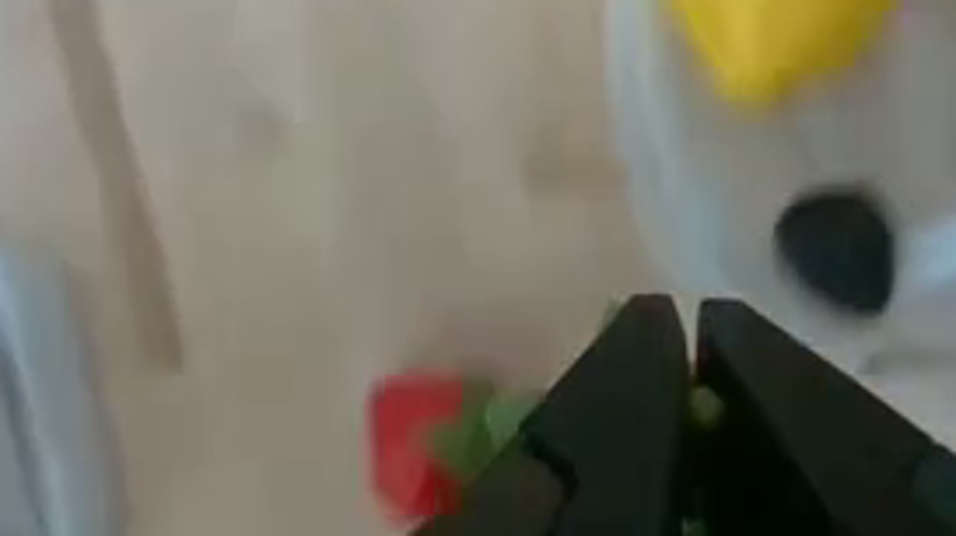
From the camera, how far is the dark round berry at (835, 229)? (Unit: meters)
0.226 meters
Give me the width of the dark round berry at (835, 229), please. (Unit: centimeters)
2.4 centimeters
